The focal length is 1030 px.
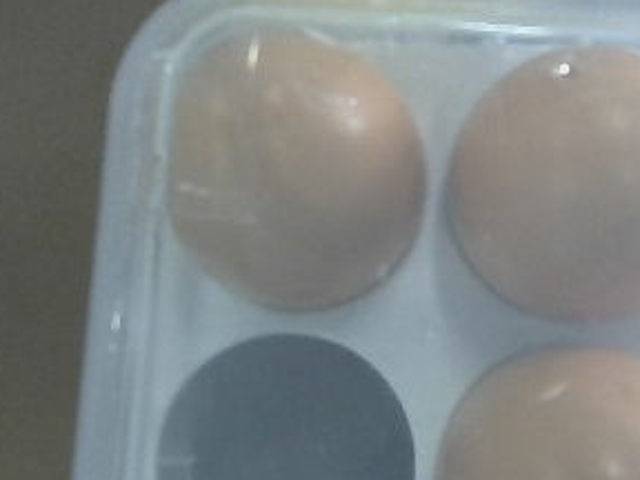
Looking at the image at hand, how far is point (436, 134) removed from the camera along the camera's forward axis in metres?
0.160

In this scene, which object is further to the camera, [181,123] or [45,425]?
[45,425]

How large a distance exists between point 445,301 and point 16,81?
0.115 m

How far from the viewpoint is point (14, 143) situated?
0.222 m

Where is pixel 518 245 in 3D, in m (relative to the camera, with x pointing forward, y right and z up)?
(0.150, 0.029, -0.001)

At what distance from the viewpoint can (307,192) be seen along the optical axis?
149 millimetres

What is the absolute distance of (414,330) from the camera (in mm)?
158

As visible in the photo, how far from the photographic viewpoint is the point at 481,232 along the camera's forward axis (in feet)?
0.503

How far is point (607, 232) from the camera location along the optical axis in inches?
5.72

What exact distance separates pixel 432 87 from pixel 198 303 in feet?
0.164

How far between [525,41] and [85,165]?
100 millimetres

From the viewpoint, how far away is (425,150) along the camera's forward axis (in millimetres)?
159

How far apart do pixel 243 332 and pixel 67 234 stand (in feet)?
0.233

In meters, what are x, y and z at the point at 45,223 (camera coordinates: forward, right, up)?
(0.219, -0.057, 0.004)

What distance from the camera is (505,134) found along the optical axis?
15.1 cm

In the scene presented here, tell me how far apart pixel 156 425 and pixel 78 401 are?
0.177 feet

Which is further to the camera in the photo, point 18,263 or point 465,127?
point 18,263

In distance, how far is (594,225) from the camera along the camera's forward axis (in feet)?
0.477

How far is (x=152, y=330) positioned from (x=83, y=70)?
0.079 m

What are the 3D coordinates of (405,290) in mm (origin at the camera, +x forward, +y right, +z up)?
(159, 13, -8)
